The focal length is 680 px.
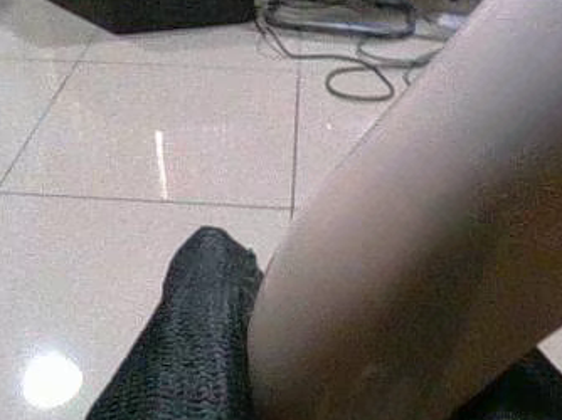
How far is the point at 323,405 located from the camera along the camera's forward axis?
0.207 feet

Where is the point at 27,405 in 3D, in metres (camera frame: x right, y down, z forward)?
(-0.313, 0.242, 0.827)

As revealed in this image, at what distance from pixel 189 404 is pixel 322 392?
0.013m

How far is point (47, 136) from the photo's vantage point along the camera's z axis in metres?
1.313

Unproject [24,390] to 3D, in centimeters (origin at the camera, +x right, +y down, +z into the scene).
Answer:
(-32.4, 22.8, 84.4)

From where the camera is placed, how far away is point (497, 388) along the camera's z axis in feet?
0.201

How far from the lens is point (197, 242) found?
0.098m

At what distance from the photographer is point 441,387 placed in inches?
2.40

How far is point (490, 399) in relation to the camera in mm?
61

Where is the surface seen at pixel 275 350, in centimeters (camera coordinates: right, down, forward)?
(-0.1, 1.3, 6.5)

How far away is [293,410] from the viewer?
65 millimetres

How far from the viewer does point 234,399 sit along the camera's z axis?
60 millimetres

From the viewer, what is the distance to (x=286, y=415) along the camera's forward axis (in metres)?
0.065
